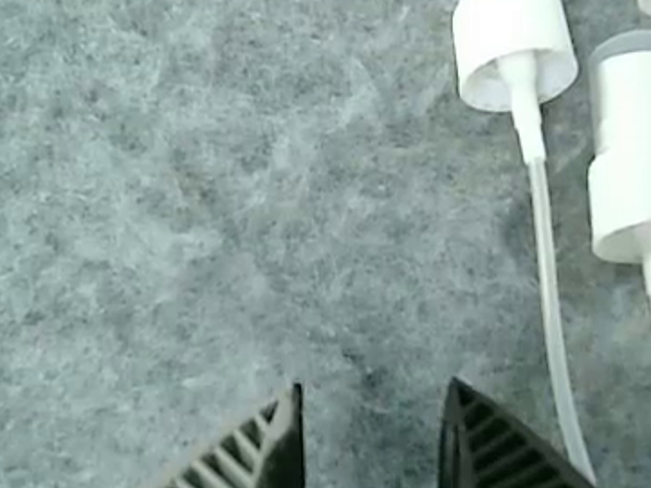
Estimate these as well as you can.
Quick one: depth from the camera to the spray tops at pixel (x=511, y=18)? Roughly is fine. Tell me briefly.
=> Around 15 centimetres.
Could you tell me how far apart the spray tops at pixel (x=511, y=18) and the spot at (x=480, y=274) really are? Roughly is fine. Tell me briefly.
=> About 5 centimetres apart.
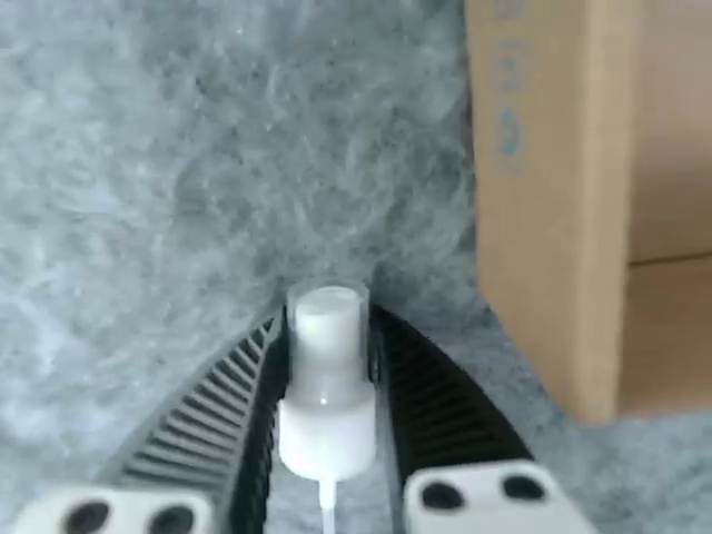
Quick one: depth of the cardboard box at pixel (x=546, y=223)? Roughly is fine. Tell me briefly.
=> Around 7 centimetres.
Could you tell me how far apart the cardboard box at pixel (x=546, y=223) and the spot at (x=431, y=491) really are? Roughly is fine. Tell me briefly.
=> About 4 centimetres apart.
